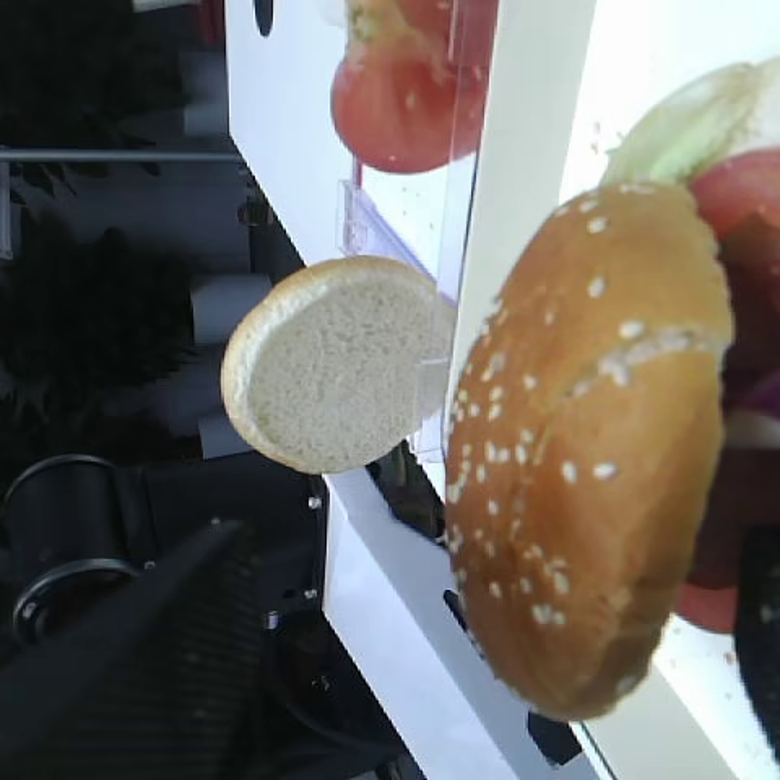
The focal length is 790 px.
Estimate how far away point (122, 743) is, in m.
0.081
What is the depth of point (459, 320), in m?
0.250
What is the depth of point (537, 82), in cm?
21.4
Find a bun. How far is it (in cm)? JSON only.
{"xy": [585, 442], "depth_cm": 9.8}
